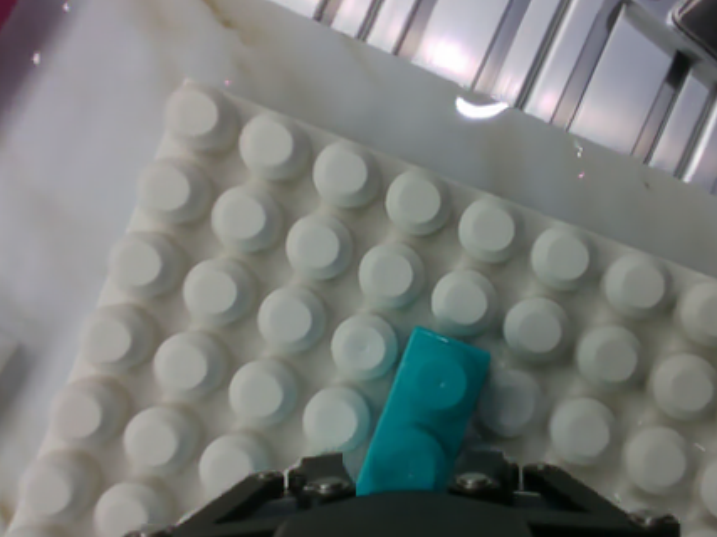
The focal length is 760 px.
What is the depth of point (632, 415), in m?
0.313
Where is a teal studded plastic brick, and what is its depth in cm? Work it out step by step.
Pixel: (440, 376)
Opposite edges: (385, 409), (462, 437)
Span in the image = sqrt((462 - 385)^2 + (437 - 409)^2) = 82 px
Actual span ≈ 3.1 cm
Depth = focal length * actual span / span in the image = 760 * 3.1 / 82 = 28.7 cm
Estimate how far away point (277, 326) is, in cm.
30.9
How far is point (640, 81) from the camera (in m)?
0.356
